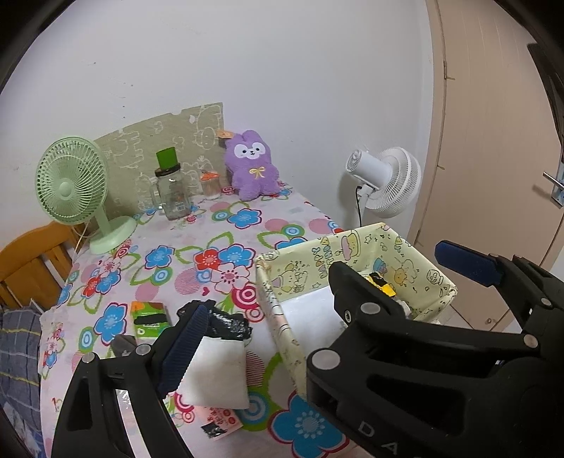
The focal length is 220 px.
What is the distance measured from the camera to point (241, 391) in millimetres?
190

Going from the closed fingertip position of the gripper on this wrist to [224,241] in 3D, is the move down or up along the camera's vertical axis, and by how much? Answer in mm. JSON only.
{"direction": "up", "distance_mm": 45}

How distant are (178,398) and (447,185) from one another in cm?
130.9

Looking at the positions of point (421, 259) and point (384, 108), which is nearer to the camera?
point (421, 259)

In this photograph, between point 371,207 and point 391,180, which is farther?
point 371,207

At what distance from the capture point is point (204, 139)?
572mm

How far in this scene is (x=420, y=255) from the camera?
23.6 cm

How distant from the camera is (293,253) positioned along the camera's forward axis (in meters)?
0.259

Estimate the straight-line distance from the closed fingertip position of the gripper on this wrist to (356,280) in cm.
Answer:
5.4

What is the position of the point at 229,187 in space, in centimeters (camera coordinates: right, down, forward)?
(-17.8, -19.1, 67.5)

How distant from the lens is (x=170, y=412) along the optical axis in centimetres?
17.6

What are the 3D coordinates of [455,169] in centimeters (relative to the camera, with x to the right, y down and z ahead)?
(87.0, -38.8, 79.8)

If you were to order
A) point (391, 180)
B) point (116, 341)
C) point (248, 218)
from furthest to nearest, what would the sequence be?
point (391, 180) > point (248, 218) > point (116, 341)

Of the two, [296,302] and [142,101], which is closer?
[296,302]

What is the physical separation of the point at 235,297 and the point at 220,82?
59.6 centimetres

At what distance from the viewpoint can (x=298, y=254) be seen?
0.862 feet

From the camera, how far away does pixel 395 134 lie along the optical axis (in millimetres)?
834

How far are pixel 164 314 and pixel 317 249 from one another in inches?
9.36

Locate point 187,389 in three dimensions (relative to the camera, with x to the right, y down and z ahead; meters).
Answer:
(-0.102, 0.150, 0.174)

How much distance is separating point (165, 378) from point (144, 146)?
0.669 meters

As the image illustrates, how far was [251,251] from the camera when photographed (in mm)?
410

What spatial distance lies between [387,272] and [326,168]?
62.1 cm

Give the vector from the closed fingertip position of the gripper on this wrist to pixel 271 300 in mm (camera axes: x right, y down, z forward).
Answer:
(-12, 16, 68)

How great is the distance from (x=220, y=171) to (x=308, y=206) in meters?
0.320

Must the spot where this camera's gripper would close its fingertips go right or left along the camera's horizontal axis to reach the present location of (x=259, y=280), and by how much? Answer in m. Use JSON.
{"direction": "left", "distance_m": 0.028}

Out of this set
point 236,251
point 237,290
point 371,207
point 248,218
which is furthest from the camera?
point 371,207

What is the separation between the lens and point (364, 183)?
73.1cm
